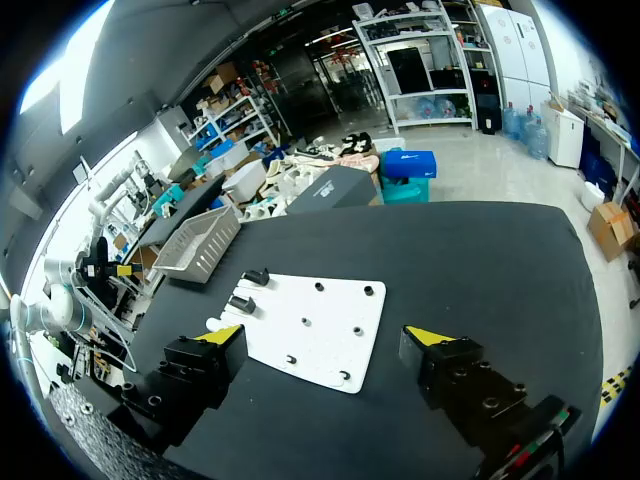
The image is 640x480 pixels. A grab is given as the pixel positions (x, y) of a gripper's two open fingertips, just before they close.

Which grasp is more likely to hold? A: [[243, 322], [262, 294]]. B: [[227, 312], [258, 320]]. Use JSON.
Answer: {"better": "A", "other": "slips"}

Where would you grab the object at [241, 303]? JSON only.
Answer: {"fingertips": [[230, 307], [262, 311]]}

